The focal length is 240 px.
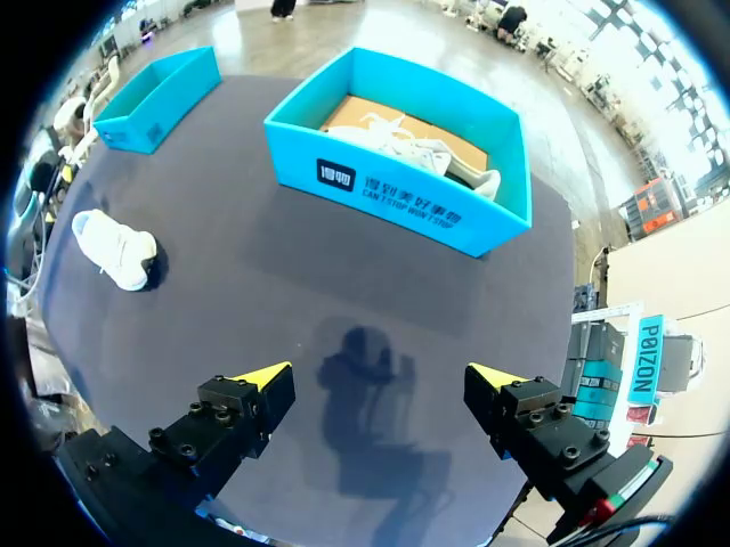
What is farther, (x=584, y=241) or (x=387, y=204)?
(x=584, y=241)

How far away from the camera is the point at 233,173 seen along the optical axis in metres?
0.34

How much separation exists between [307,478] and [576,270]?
2.23m

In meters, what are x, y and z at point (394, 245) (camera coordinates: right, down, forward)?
(0.020, -0.054, 0.374)

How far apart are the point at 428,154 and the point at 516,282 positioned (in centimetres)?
28.9

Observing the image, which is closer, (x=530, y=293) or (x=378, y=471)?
(x=378, y=471)

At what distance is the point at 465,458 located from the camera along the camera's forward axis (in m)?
0.32

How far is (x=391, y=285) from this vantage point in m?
0.36

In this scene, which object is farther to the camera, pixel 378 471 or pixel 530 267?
pixel 530 267

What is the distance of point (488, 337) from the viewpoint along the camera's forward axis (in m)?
0.37

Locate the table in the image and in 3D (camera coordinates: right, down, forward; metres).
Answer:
(286, 286), at (-0.136, 0.009, 0.328)

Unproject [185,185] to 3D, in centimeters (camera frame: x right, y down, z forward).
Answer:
(-37.7, -18.3, 32.0)

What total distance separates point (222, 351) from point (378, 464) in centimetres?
29.1

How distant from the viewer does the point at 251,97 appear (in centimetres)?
39.1

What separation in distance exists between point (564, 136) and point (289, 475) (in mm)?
3949

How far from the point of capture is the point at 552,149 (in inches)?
75.61

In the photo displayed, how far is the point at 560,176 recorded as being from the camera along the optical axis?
1.81 m

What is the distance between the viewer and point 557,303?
428 mm
